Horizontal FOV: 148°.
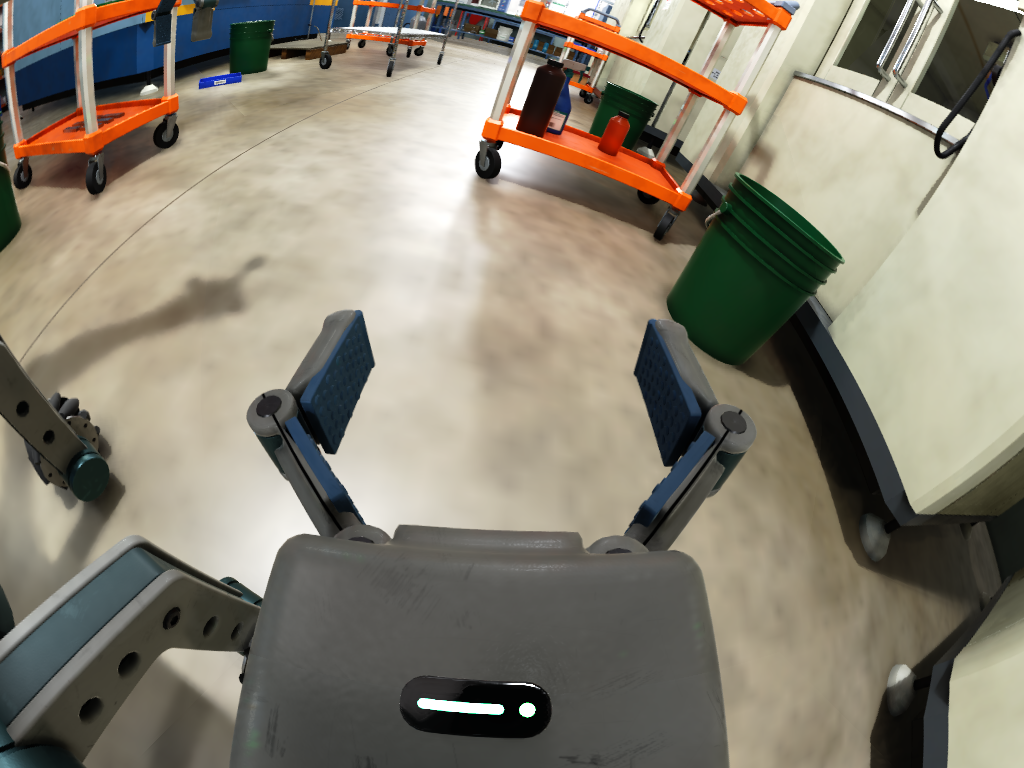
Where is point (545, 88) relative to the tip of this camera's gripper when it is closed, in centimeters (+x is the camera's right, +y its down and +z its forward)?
(9.7, -81.3, 75.8)

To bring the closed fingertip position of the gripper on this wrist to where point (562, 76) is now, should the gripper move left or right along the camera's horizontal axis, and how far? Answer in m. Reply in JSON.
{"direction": "right", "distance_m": 0.144}

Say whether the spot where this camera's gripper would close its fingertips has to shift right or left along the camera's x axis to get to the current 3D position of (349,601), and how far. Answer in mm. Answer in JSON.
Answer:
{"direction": "left", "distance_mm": 20}

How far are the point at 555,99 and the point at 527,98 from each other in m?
0.081

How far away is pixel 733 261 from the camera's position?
687 mm

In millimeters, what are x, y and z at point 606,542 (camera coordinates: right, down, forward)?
(18, 30, 69)

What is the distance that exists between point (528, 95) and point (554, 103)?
7.9 cm

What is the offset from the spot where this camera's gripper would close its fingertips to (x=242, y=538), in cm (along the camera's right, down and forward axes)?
(-29.1, 18.4, 20.4)

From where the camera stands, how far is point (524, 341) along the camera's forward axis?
2.173 ft

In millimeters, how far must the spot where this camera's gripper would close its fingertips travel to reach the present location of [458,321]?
524

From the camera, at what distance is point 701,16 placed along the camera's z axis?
1369 millimetres

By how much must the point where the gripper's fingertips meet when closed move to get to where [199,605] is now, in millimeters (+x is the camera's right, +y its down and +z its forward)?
(-166, 135, 7)

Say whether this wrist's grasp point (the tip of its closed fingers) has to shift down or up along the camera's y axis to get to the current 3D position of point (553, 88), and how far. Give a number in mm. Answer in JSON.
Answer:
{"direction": "up", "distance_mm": 815}

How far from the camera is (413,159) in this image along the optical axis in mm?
1036

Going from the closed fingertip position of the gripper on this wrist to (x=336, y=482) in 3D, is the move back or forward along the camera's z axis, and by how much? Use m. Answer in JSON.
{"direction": "back", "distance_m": 0.058}

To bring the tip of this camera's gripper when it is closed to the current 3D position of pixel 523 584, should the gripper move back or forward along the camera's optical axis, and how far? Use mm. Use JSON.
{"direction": "back", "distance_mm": 84}

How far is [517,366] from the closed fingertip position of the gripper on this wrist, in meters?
0.486

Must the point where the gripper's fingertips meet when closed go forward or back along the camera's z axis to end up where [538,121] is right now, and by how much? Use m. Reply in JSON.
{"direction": "forward", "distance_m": 0.839}

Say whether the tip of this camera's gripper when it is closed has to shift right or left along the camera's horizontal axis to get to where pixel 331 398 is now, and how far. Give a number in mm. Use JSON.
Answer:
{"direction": "left", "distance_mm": 50}

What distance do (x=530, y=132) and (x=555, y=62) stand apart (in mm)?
232
